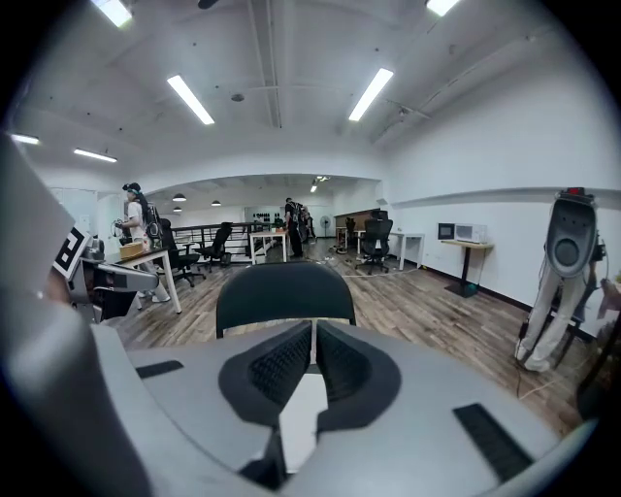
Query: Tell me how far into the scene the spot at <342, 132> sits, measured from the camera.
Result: Its depth is about 2.97 meters.
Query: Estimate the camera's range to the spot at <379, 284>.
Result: About 2.07 meters.
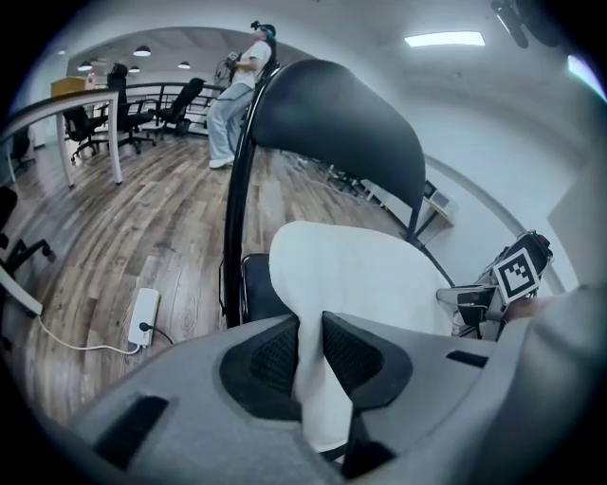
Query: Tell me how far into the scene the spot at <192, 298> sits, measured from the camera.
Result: Its depth is about 0.48 meters.
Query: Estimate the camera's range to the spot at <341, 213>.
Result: About 1.69 meters.
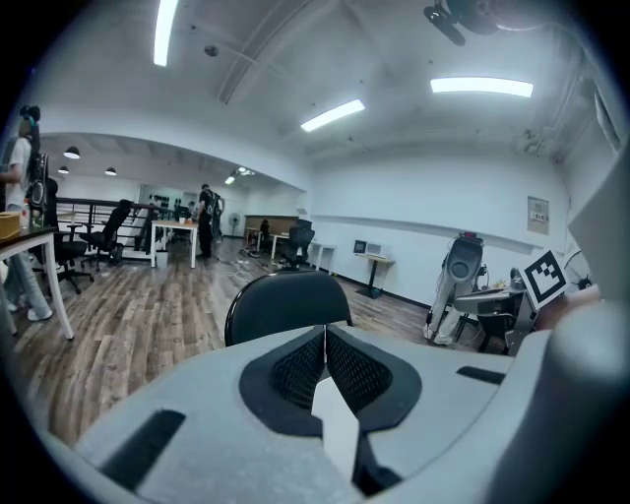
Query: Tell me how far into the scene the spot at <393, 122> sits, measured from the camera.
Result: Its depth is about 2.04 meters.
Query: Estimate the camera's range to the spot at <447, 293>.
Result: About 1.25 meters.
